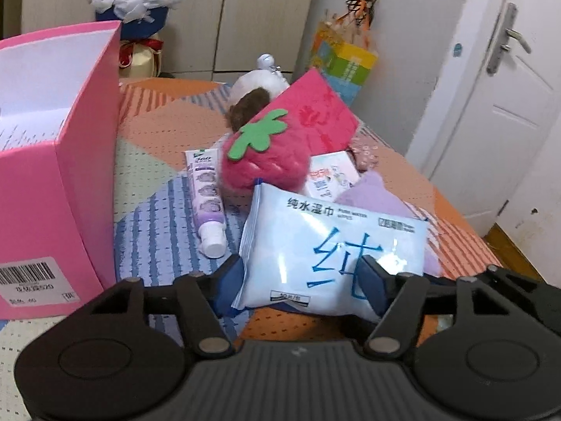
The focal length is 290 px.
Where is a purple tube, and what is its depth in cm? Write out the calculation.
Pixel: (207, 198)
Edges: (192, 205), (222, 202)
Span in pixels = √((222 - 192)² + (205 - 202)²) = 30 px
Actual span ≈ 2.2 cm
Distance from the camera = focal length · actual span / span in pixels = 290 · 2.2 / 30 = 21.3 cm
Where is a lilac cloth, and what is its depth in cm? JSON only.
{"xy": [376, 202], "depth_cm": 21.3}
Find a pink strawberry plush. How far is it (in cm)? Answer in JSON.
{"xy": [267, 159], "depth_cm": 17.9}
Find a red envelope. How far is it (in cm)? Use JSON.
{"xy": [318, 117], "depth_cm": 28.8}
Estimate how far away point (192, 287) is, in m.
0.092
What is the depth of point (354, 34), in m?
0.738
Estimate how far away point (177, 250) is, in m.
0.180
